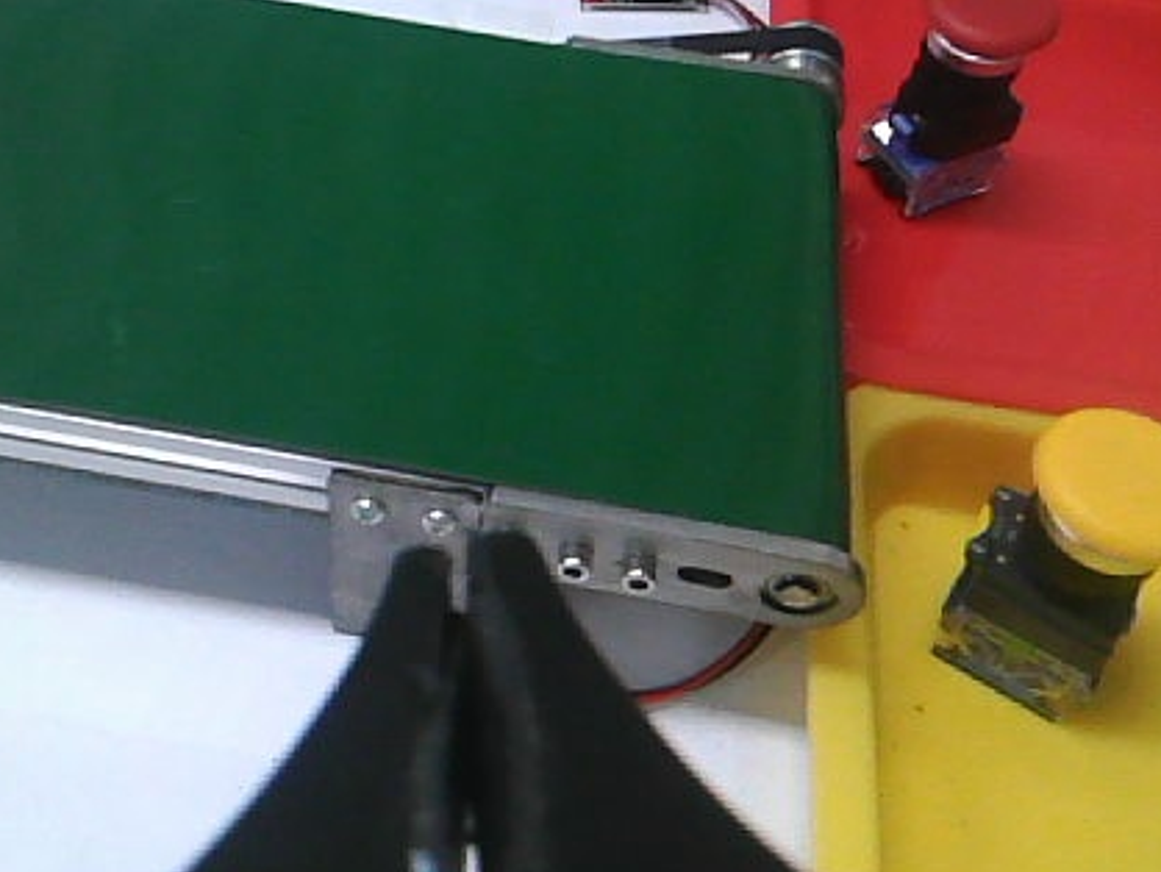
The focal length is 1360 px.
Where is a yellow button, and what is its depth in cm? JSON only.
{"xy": [1131, 495], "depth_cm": 28.5}
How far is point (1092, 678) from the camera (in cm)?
31.5
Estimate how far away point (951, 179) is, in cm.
43.0
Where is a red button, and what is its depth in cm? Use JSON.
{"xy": [995, 9], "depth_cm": 38.9}
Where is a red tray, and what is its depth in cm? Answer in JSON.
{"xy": [1156, 251], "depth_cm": 43.5}
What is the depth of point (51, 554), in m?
0.347
